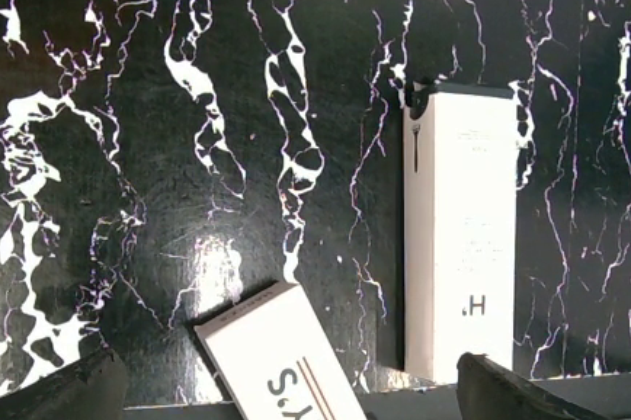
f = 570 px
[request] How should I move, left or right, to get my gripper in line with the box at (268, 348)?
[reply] Left.
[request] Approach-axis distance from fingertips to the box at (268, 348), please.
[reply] 82 millimeters.
